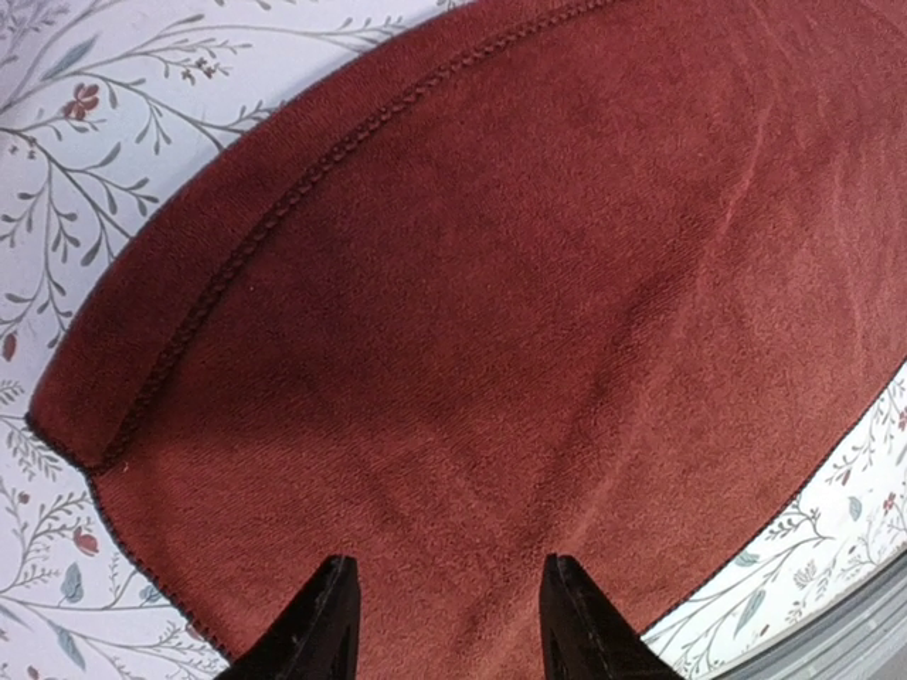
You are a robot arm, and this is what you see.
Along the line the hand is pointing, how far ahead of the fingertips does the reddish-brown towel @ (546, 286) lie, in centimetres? 9.0 cm
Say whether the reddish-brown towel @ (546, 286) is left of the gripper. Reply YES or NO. NO
